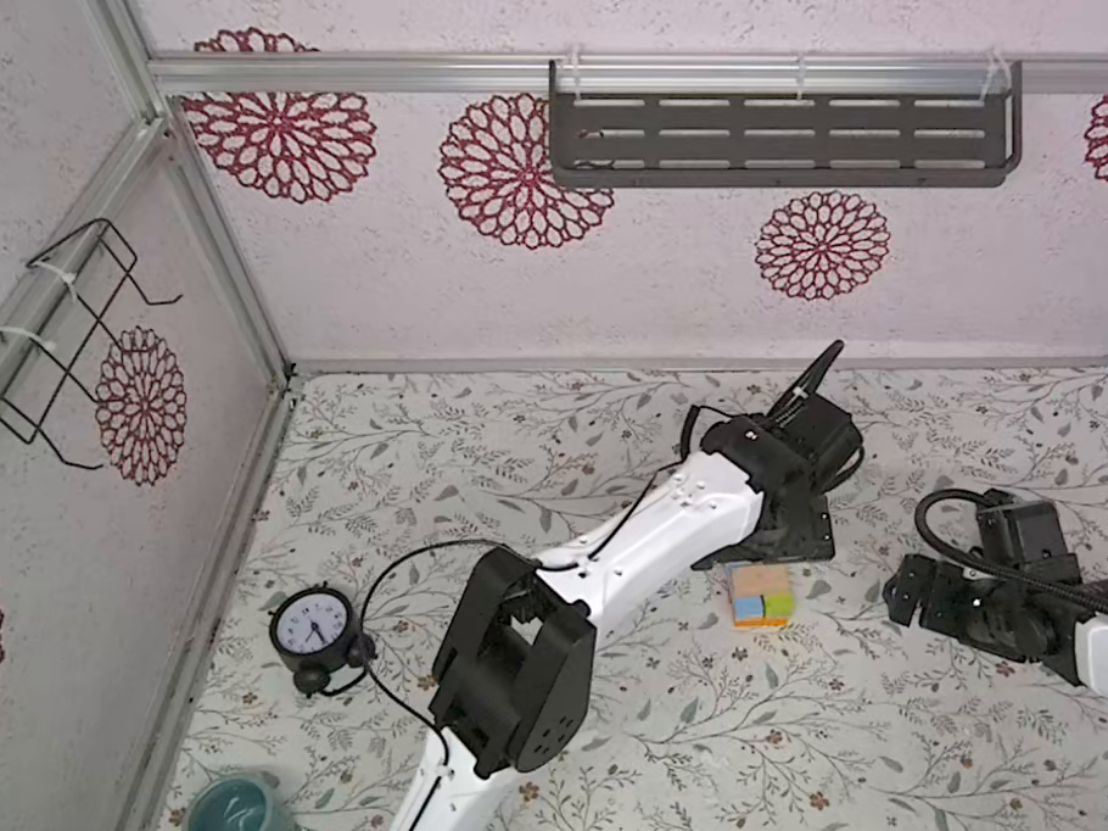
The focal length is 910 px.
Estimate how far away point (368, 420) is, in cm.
117.7
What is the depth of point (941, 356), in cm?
128.4
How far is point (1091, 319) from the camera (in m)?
1.24
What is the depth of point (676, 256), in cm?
116.0
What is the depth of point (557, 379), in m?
1.23
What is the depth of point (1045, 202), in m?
1.10
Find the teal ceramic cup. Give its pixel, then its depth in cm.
(234, 821), 84.2 cm
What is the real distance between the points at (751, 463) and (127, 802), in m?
0.74
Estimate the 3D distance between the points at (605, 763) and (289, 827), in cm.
29.9
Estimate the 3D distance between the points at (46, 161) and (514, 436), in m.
0.56
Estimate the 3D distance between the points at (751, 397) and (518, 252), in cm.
35.7
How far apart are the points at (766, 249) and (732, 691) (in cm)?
55.4
